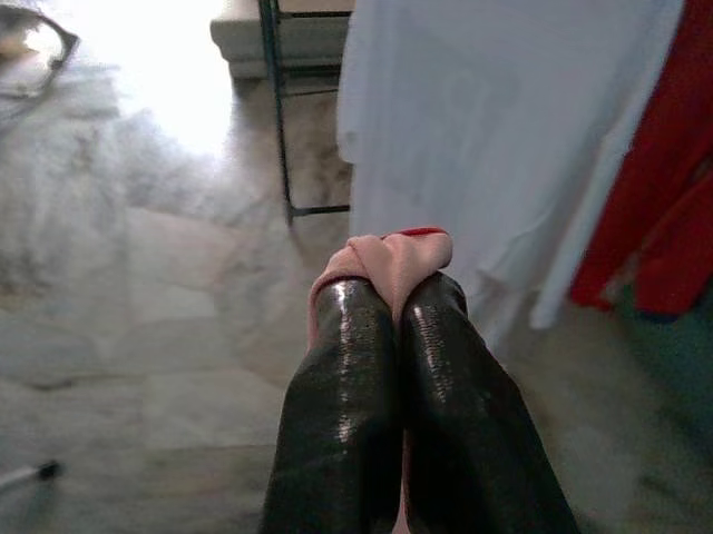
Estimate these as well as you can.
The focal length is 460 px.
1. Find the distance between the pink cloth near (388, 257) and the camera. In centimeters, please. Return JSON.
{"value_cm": 8.3}
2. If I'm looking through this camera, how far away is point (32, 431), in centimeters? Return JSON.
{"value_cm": 77.8}
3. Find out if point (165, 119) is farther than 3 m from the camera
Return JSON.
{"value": false}
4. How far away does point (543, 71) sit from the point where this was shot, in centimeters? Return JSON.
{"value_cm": 43.0}
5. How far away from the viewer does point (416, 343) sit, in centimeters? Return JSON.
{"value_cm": 6.8}
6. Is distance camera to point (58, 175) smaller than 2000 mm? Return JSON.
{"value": true}
